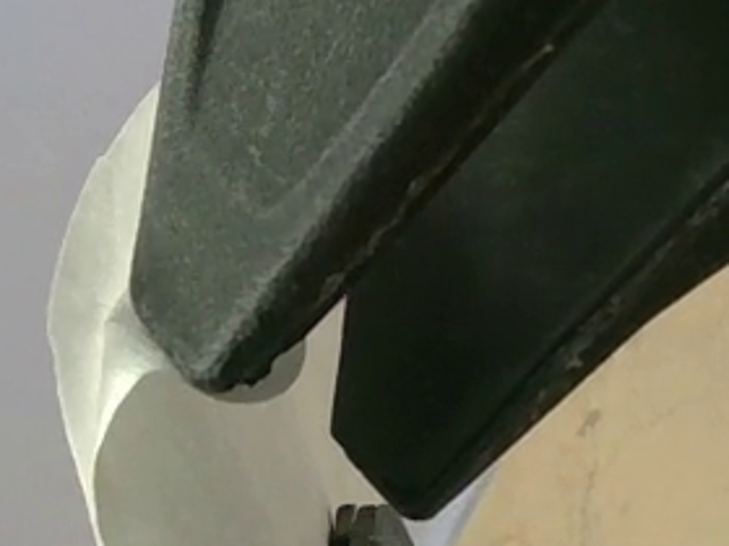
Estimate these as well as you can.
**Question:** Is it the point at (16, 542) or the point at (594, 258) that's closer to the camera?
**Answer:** I'd say the point at (594, 258).

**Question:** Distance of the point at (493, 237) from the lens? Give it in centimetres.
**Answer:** About 10.2 centimetres.

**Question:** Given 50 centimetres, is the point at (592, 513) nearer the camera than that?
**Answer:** nope

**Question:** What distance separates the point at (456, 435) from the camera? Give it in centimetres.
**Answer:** Looks like 9.6 centimetres.

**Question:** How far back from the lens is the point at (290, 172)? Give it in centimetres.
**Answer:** Around 7.2 centimetres.

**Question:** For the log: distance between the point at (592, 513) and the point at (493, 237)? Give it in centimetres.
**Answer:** Looks like 62.7 centimetres.

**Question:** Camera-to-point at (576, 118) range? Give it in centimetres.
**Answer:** That's 10.3 centimetres.

